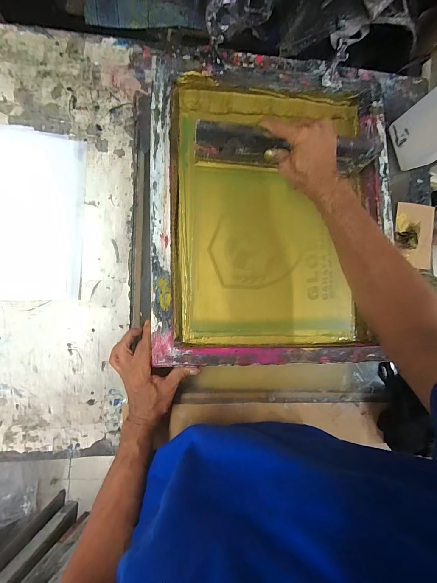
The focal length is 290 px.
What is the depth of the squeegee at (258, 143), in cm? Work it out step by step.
Opposite edges: (195, 140), (377, 156)
Physical size ≈ 29.5 cm
Size in pixels = √((377 - 195)² + (156 - 140)²) = 183 px
Depth = focal length · physical size / size in pixels = 290 · 29.5 / 183 = 46.7 cm
